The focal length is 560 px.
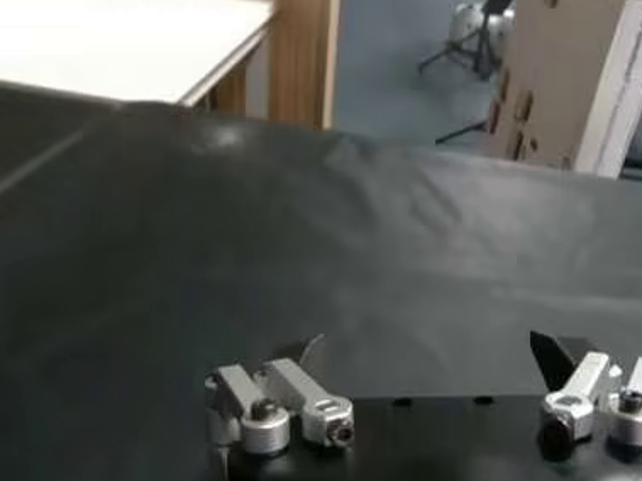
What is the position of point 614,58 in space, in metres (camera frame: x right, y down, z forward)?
(0.565, -0.352, 0.988)

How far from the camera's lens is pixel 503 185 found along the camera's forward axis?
473mm

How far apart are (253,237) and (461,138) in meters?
2.23

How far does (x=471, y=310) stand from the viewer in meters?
0.34

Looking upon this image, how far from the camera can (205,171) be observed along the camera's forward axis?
454 mm

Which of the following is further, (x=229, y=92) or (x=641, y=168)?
(x=641, y=168)

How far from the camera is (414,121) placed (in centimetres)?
255.8

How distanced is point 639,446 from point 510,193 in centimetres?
34.3

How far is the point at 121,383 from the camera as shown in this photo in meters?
0.29

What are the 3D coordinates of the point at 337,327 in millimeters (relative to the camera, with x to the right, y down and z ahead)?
(11, 50, 324)

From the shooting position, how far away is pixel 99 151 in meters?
0.47

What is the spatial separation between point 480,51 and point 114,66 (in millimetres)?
3011

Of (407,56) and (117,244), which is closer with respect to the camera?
(117,244)

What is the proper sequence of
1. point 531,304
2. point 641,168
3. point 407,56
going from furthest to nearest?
point 407,56, point 641,168, point 531,304

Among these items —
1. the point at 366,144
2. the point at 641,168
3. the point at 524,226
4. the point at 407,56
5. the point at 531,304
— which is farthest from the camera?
the point at 407,56

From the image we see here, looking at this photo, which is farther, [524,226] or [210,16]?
[210,16]

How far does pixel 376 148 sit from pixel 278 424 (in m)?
0.38

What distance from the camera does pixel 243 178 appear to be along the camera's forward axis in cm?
44.9

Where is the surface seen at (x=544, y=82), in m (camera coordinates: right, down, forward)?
(0.558, -0.396, 1.310)

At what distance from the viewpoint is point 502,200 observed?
451mm

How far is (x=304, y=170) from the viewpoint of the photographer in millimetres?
469

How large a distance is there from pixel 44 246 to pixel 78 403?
0.13 metres

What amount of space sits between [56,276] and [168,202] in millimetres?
95
